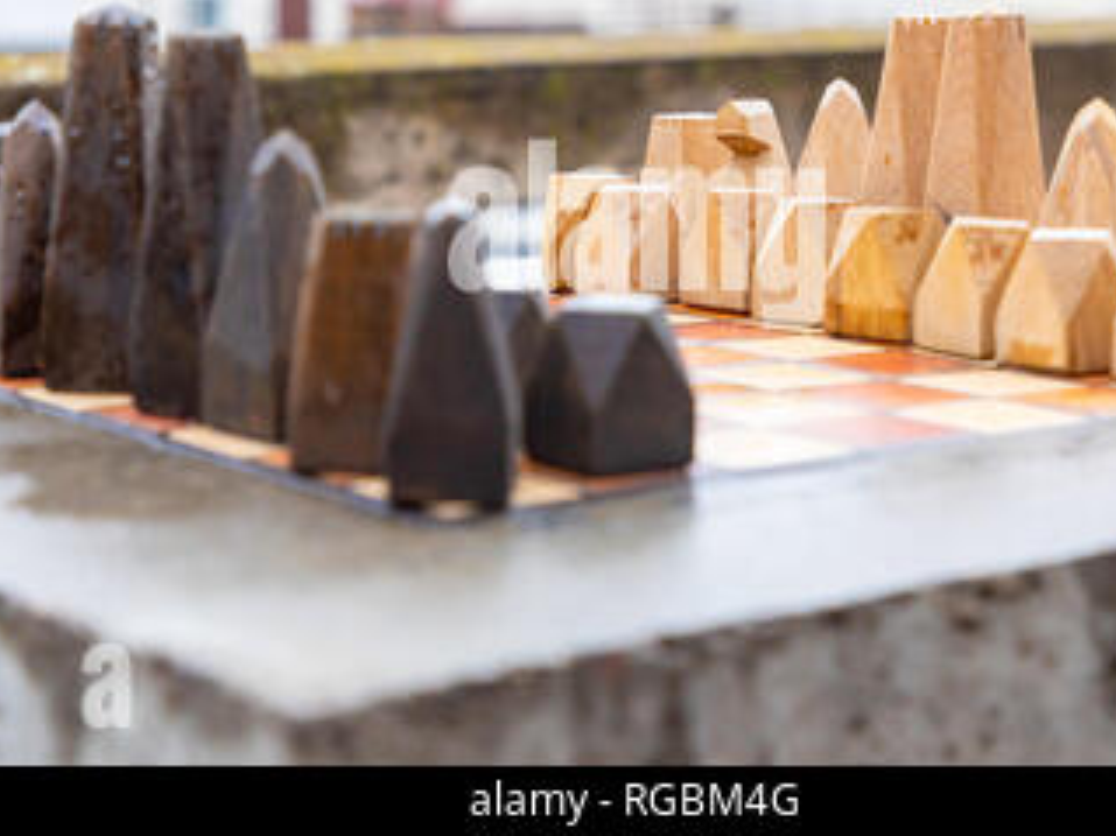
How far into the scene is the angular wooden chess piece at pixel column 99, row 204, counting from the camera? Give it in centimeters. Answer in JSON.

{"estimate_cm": 80.8}

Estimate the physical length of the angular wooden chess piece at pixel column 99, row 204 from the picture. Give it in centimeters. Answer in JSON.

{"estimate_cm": 9.5}

